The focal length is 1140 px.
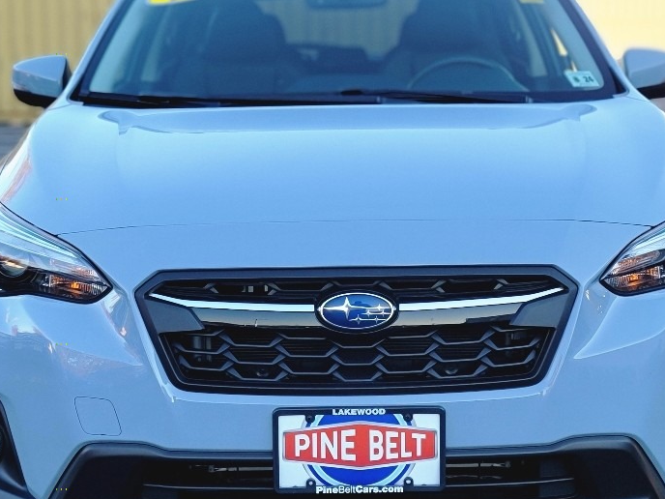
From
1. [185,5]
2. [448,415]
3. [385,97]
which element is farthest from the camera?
[185,5]

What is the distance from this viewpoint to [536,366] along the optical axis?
219cm

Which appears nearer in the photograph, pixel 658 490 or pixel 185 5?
pixel 658 490

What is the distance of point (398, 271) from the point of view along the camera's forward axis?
2198 mm

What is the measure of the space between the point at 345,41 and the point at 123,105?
19622mm

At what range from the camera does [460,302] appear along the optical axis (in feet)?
7.21

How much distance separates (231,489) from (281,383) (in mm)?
226

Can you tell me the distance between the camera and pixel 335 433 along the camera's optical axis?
2.16m

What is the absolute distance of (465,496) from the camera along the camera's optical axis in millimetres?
2212

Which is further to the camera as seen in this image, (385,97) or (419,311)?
(385,97)

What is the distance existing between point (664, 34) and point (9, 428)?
5541 cm

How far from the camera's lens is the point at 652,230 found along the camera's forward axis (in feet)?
7.62

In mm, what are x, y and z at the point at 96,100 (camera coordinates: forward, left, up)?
(3277, 678, 428)

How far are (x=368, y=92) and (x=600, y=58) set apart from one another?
733 millimetres

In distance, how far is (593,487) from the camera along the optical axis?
7.19 ft

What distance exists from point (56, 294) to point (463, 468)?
0.87 m

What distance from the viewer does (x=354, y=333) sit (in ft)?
7.18

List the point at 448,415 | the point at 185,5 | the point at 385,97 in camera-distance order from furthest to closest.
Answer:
the point at 185,5, the point at 385,97, the point at 448,415

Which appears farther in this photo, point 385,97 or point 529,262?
point 385,97

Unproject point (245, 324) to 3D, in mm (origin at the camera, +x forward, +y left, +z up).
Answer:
(2200, 168, -144)

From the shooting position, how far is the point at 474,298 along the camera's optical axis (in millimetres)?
2203

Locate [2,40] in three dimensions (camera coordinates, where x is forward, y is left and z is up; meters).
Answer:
(22.57, 6.51, 4.13)

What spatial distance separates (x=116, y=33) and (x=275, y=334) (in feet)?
5.85
